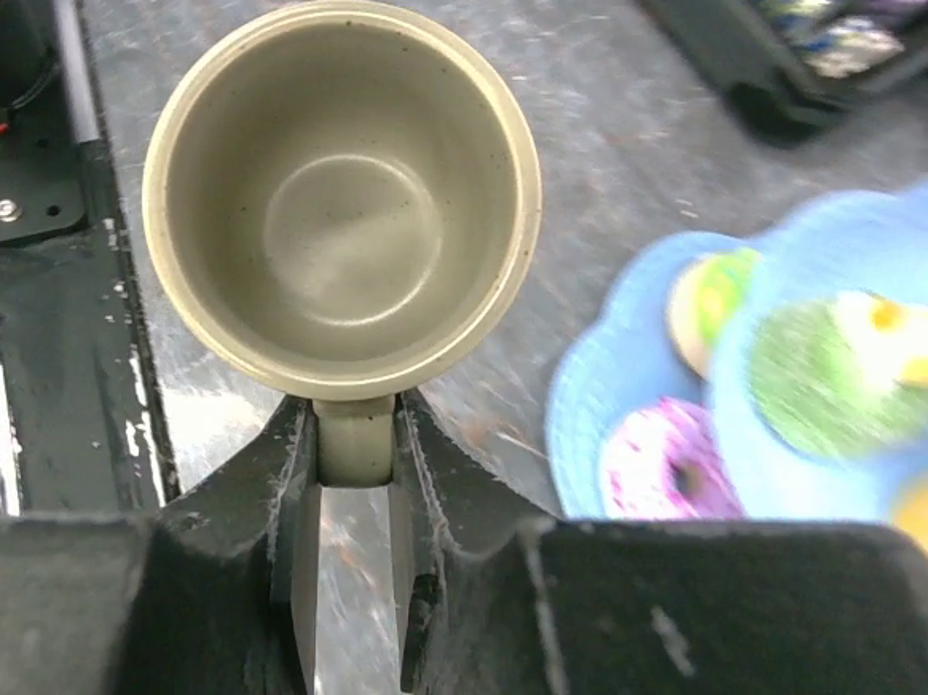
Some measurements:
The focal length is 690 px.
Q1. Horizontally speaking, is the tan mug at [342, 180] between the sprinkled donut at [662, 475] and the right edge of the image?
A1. no

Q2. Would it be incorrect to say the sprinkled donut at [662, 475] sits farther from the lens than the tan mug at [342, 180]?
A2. no

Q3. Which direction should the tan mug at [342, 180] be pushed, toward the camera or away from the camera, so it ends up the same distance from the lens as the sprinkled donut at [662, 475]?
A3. away from the camera

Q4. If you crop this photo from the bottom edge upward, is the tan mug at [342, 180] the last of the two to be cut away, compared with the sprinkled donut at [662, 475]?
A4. yes

